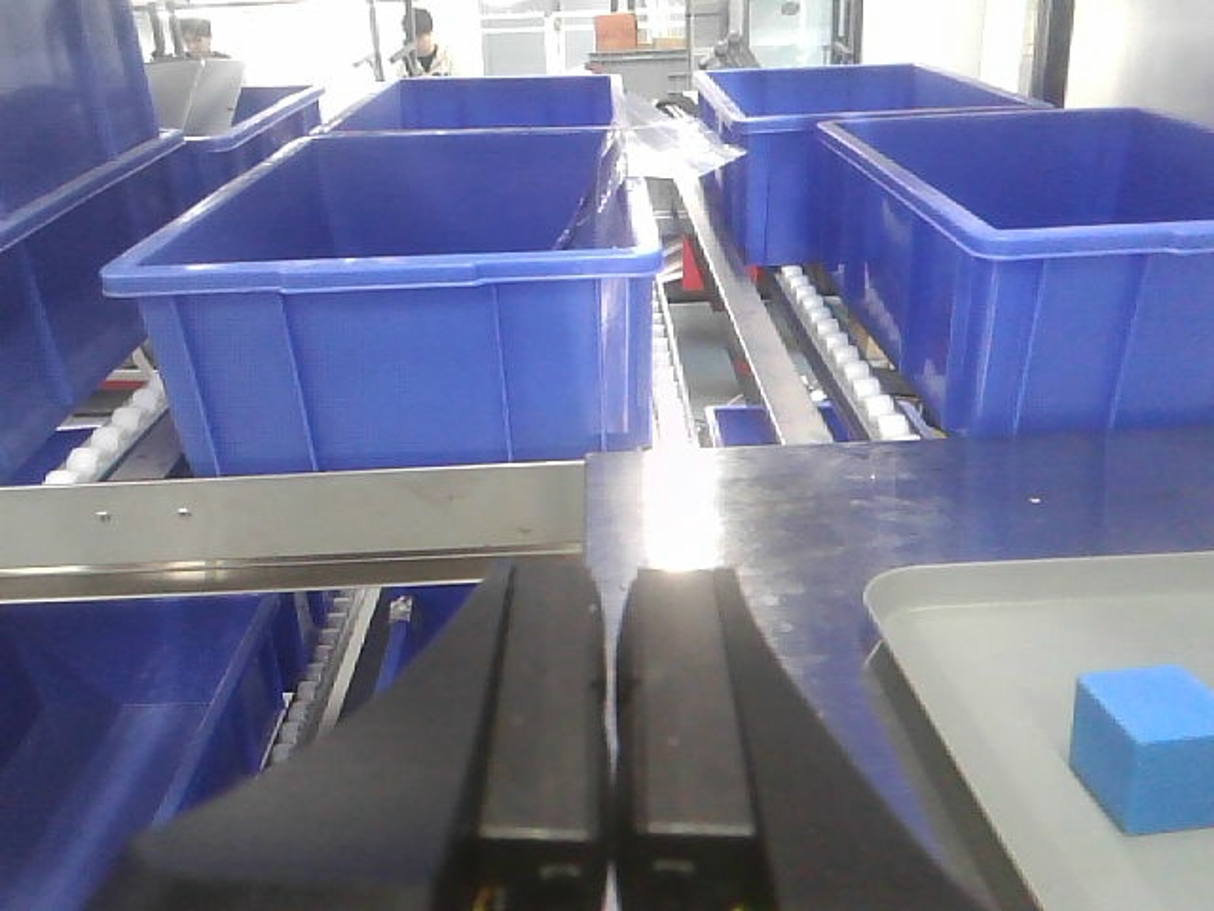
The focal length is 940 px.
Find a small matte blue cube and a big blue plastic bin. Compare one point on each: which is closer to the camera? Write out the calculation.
Small matte blue cube: pixel (1144, 720), depth ≈ 28.6 cm
Big blue plastic bin: pixel (1027, 266), depth ≈ 59.5 cm
Compare the depths: 28.6 < 59.5
Closer: small matte blue cube
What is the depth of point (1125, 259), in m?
0.593
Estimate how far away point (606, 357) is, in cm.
62.4
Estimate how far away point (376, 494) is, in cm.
64.9
